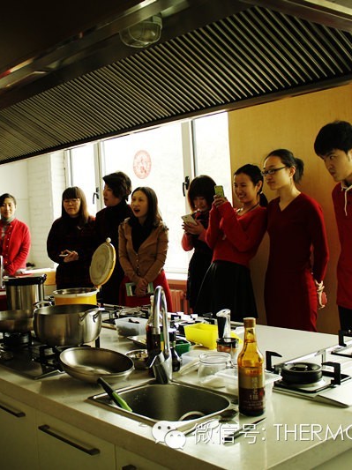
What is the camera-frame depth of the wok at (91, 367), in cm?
177.4
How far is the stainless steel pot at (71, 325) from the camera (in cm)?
193.3
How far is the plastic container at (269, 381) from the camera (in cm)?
155.9
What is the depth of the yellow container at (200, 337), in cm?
206.8
